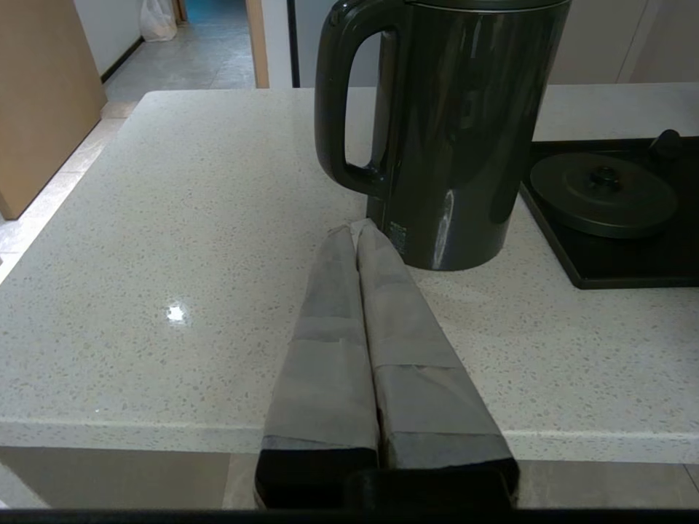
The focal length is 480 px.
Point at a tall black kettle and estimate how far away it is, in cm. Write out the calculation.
Location: (456, 131)
Opposite edges: (314, 135), (533, 135)
Span in the image = 533 - 314 = 219 px
Real span ~ 17.2 cm
Depth = focal length * real span / span in the image = 480 * 17.2 / 219 = 37.7 cm
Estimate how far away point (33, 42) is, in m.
2.382
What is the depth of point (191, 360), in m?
0.391
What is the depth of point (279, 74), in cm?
209.0
